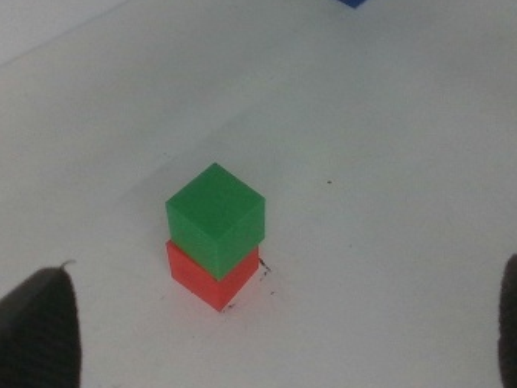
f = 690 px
Horizontally, the green cube is offset from the gripper to the left.
In the gripper's forward direction, the gap from the tips to the green cube measures 13in.
